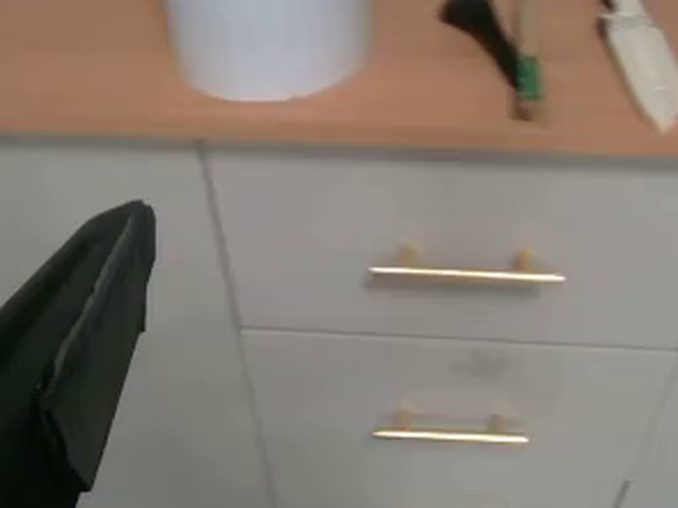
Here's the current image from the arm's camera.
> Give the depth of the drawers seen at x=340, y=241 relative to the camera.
About 56.6 cm
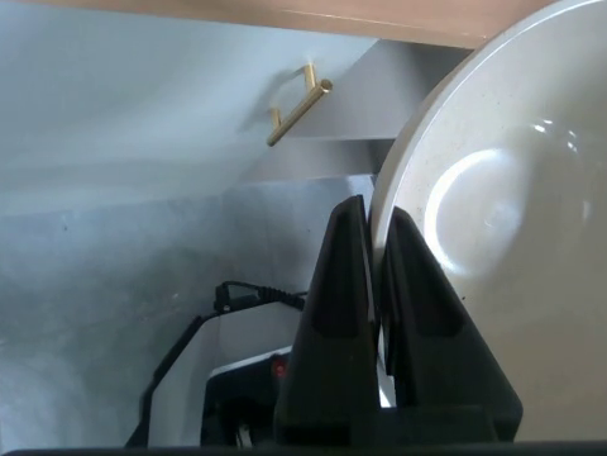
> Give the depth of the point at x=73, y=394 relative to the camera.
About 84.2 cm
